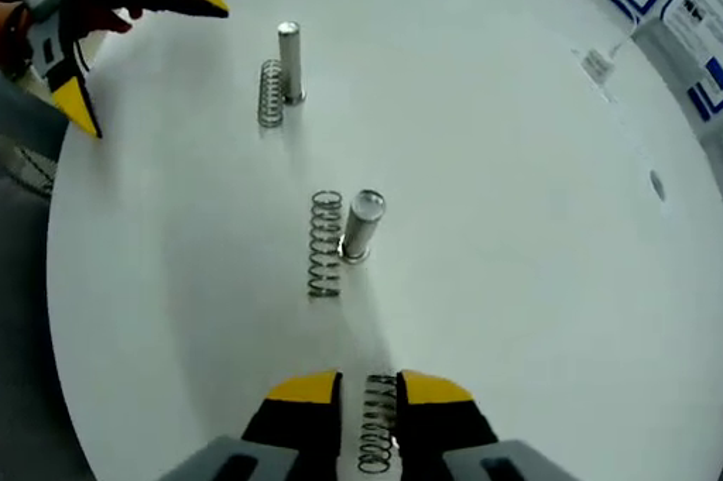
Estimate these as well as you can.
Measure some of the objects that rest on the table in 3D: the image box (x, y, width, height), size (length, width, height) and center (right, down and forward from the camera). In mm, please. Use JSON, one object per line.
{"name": "silver metal pin", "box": [340, 189, 46, 75], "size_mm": [13, 11, 59], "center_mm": [-1, -2, 124]}

